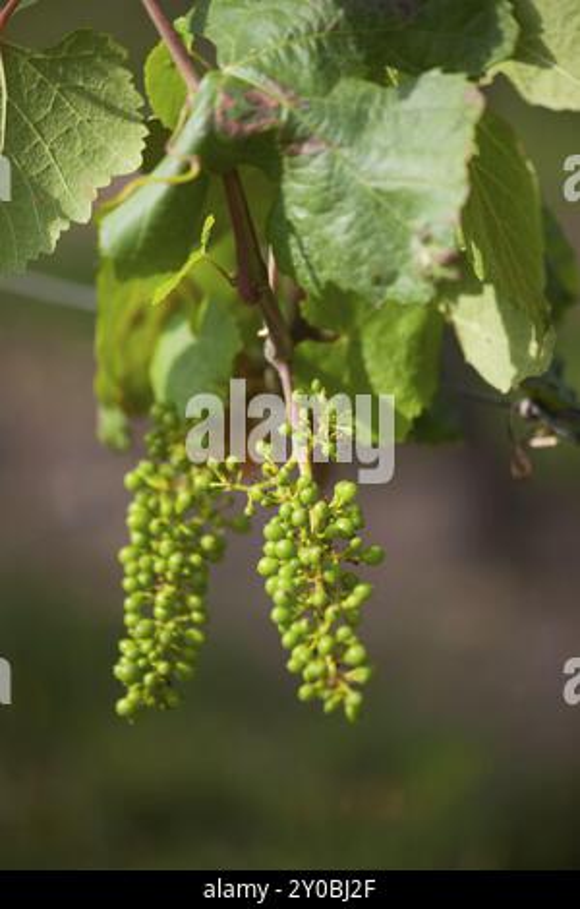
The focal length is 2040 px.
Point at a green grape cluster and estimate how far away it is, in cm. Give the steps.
Pixel: (169, 565)
Edge pixels: (153, 704), (176, 414)
Apparent size = sqrt((176 - 153)^2 + (704 - 414)^2) = 291 px
True size: about 11.1 cm
Distance from the camera = focal length * true size / apparent size = 2040 * 11.1 / 291 = 77.8 cm
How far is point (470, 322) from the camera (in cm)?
76.6
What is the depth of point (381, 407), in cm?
81.8
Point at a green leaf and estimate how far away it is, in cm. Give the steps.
Pixel: (503, 263)
Edge pixels: (495, 117), (507, 389)
Apparent size = sqrt((507 - 495)^2 + (389 - 117)^2) = 272 px
True size: about 10.1 cm
Distance from the camera = focal length * true size / apparent size = 2040 * 10.1 / 272 = 75.8 cm
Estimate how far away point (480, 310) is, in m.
0.758
